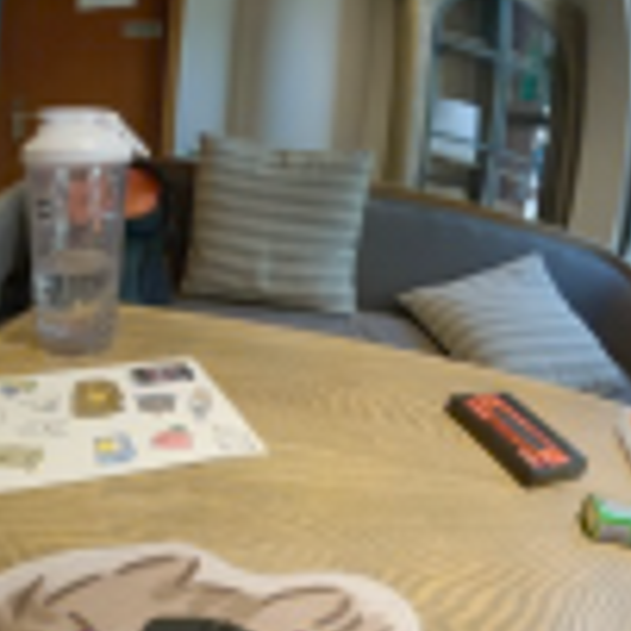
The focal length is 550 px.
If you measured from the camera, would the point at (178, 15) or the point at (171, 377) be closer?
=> the point at (171, 377)
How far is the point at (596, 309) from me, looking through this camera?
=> approximately 147 cm
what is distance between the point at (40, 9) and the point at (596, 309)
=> approximately 296 cm
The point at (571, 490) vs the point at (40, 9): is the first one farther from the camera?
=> no
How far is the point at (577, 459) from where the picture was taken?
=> approximately 42 cm
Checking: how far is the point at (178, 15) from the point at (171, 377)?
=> approximately 262 cm
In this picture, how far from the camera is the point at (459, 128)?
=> approximately 232 cm
